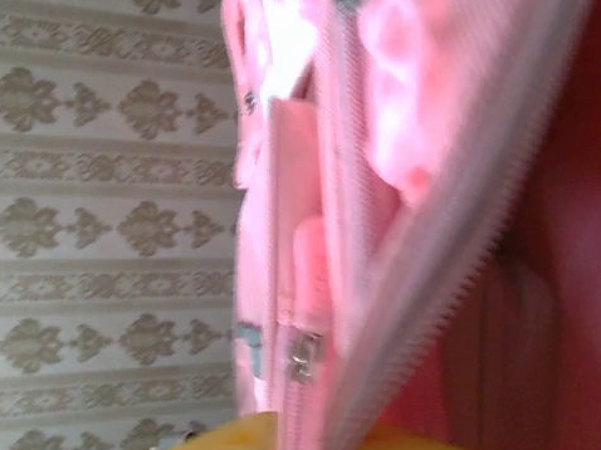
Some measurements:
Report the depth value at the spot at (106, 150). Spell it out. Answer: fifty-seven centimetres
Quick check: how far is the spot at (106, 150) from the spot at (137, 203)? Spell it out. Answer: seven centimetres
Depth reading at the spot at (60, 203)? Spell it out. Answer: fifty-six centimetres
